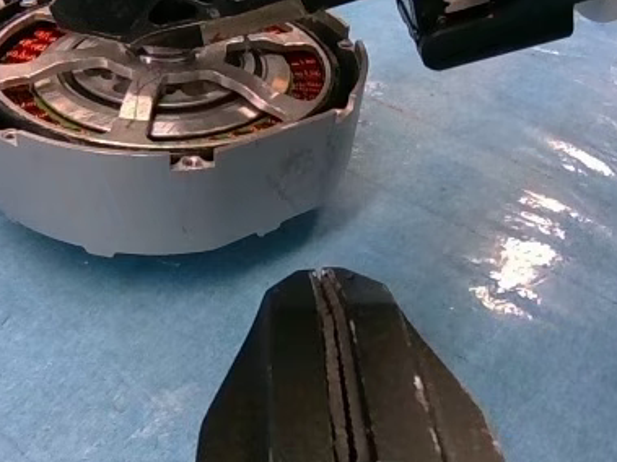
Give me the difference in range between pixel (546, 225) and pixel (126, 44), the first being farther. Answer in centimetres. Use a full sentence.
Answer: The distance from the camera to pixel (546, 225) minus the distance to pixel (126, 44) comes out to 4.7 cm.
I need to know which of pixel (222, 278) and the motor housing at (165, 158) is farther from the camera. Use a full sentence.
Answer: Between pixel (222, 278) and the motor housing at (165, 158), the one lying at greater depth is pixel (222, 278).
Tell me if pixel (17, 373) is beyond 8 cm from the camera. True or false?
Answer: true
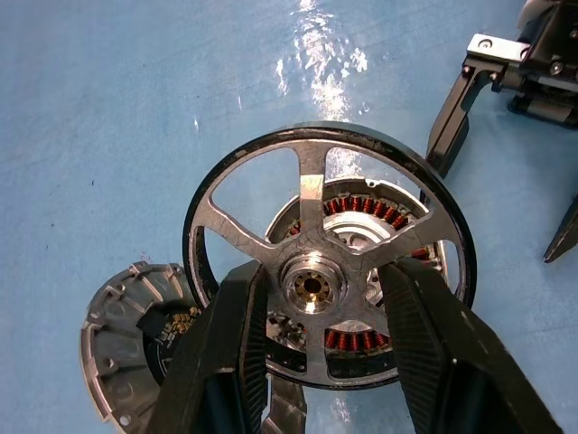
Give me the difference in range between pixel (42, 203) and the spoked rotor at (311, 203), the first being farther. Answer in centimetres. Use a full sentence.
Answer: The distance from the camera to pixel (42, 203) minus the distance to the spoked rotor at (311, 203) comes out to 22.8 cm.
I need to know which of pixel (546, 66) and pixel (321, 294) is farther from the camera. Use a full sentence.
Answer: Between pixel (546, 66) and pixel (321, 294), the one lying at greater depth is pixel (546, 66).
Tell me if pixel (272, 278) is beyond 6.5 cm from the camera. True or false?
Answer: true
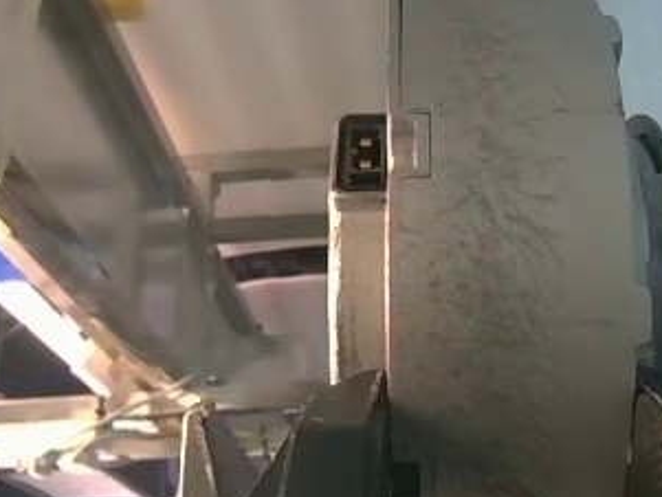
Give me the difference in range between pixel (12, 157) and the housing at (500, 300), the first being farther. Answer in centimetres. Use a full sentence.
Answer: The distance from the camera to pixel (12, 157) minus the distance to the housing at (500, 300) comes out to 54.4 cm.
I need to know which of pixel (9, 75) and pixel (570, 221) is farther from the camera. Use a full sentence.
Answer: Between pixel (9, 75) and pixel (570, 221), the one lying at greater depth is pixel (9, 75).
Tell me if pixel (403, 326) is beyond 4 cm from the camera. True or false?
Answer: true
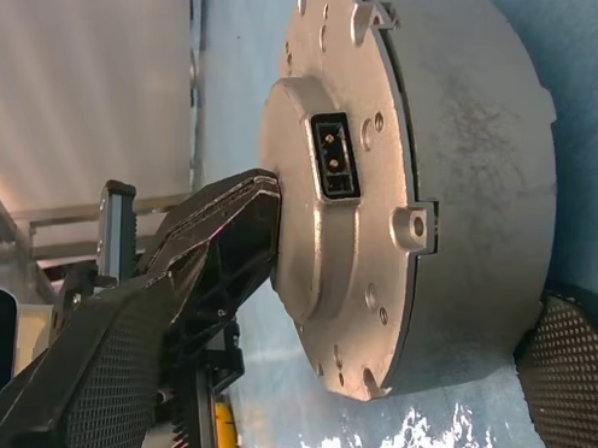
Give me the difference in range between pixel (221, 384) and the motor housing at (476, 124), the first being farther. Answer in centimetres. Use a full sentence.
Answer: The distance from the camera to pixel (221, 384) minus the distance to the motor housing at (476, 124) comes out to 7.6 cm.
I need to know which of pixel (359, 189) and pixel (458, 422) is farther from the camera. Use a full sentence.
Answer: Between pixel (359, 189) and pixel (458, 422), the one lying at greater depth is pixel (458, 422).
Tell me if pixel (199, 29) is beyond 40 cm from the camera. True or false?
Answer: true
